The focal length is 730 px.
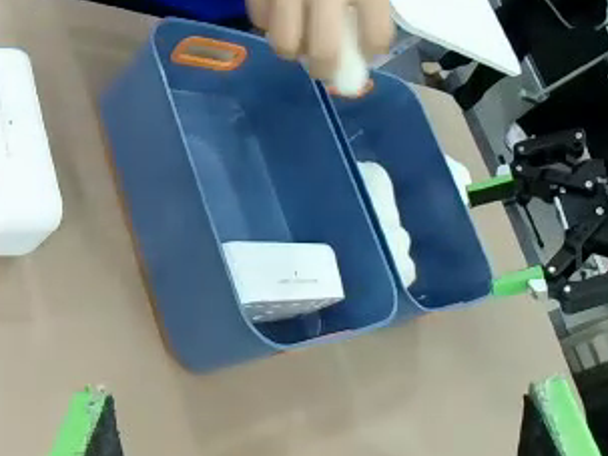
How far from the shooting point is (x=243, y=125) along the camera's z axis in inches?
28.30

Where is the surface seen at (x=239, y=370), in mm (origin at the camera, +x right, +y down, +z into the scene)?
(-53, 118, 595)

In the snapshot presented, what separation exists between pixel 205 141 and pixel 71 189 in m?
0.165

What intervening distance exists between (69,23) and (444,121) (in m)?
0.676

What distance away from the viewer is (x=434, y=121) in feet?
3.603

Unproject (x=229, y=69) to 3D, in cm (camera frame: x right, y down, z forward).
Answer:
(-7.0, -14.8, 66.7)

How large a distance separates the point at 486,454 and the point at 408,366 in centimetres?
16.2

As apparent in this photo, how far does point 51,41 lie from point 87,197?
147mm

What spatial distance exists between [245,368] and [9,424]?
222mm

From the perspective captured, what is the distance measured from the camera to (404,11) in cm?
128.1

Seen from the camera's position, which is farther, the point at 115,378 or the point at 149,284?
the point at 149,284

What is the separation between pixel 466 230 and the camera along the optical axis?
0.819 m

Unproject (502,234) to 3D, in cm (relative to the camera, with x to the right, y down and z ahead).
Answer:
(31.1, 1.0, 111.2)

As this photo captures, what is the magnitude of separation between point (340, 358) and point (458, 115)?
629 mm

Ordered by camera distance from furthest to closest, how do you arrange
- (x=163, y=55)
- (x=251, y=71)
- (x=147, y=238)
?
(x=251, y=71), (x=163, y=55), (x=147, y=238)

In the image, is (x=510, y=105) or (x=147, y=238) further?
(x=510, y=105)

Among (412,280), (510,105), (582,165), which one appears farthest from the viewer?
(510,105)

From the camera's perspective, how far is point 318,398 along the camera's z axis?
0.650m

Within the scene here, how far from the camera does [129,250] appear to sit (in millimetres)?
560

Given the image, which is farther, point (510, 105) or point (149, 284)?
point (510, 105)

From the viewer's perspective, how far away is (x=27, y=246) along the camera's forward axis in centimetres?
45.6

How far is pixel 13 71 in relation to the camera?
454 mm

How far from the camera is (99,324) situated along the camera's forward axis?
0.511 metres
